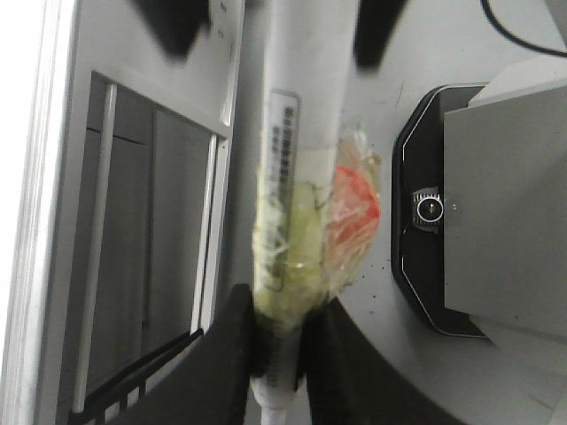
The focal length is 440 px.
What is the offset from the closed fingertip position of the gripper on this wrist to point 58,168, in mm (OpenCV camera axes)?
(-141, -49, 160)

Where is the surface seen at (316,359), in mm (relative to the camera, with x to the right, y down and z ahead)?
(7, 35, 93)

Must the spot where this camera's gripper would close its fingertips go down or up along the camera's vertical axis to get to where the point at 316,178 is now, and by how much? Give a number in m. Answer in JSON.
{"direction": "up", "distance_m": 0.036}

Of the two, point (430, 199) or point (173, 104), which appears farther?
point (430, 199)

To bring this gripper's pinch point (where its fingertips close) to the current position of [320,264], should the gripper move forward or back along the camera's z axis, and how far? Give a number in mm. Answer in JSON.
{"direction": "back", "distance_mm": 19}

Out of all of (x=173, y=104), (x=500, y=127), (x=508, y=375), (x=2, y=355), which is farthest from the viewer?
(x=508, y=375)

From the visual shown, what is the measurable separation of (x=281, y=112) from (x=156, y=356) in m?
0.540

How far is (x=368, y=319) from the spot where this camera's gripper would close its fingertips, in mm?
996

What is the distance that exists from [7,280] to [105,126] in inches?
6.47

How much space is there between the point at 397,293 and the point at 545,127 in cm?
59.7

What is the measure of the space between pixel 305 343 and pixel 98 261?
33.1 centimetres

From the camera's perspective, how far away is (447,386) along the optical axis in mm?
1024

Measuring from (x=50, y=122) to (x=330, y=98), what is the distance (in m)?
0.247

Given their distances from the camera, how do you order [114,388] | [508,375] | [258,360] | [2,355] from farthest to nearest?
[508,375]
[114,388]
[2,355]
[258,360]

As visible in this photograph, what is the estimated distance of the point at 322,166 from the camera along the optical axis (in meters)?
0.086

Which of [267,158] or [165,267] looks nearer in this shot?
[267,158]

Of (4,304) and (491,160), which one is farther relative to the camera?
(491,160)

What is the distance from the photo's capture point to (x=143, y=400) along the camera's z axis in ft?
0.216

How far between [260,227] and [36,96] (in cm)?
23.7

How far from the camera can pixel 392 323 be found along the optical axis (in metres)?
1.045

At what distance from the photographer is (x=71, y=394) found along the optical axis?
0.371m

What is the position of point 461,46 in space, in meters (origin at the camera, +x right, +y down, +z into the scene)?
(0.412, -0.345, 1.026)

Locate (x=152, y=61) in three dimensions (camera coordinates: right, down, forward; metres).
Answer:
(-0.135, -0.138, 0.454)

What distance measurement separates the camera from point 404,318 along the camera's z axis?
1.042 metres

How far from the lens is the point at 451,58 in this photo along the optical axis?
1030mm

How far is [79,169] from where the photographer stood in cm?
31.1

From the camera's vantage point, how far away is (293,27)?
0.073 meters
